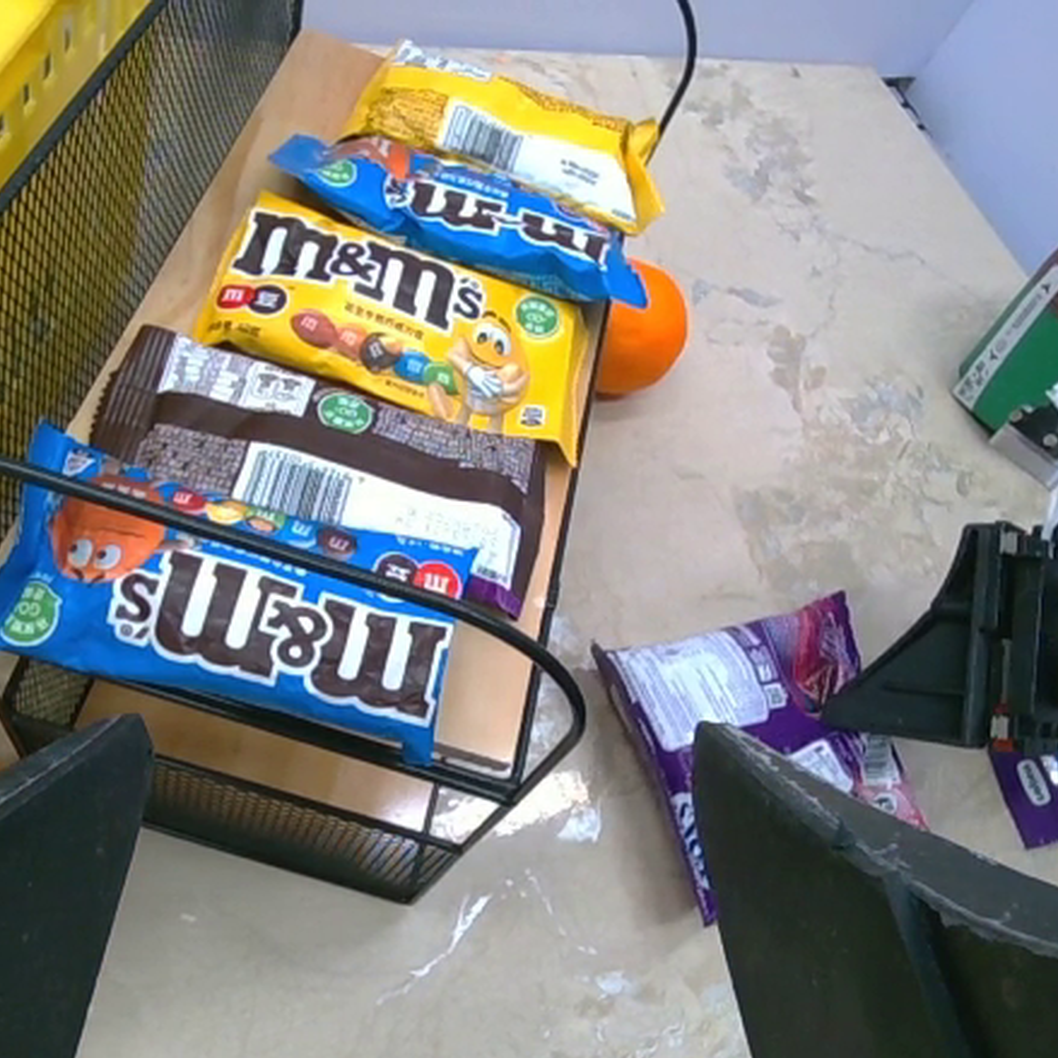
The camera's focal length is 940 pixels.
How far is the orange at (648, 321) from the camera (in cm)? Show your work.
True size ≈ 6.8 cm
Endpoints: (630, 391), (663, 270)
Size in the image = √((663 - 630)² + (391 - 270)²) = 125 px
Distance = focal length · true size / size in the image = 940 · 6.8 / 125 = 51.1 cm
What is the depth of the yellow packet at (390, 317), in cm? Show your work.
True size ≈ 11.9 cm
Endpoints: (222, 263), (572, 377)
Size in the image = √((572 - 222)² + (377 - 263)²) = 368 px
Distance = focal length · true size / size in the image = 940 · 11.9 / 368 = 30.4 cm
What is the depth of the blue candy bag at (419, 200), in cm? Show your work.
True size ≈ 13.0 cm
Endpoints: (275, 152), (632, 271)
Size in the image = √((632 - 275)² + (271 - 152)²) = 376 px
Distance = focal length · true size / size in the image = 940 · 13.0 / 376 = 32.5 cm
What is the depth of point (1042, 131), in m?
0.788
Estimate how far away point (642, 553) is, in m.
0.518
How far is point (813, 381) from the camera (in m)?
0.625
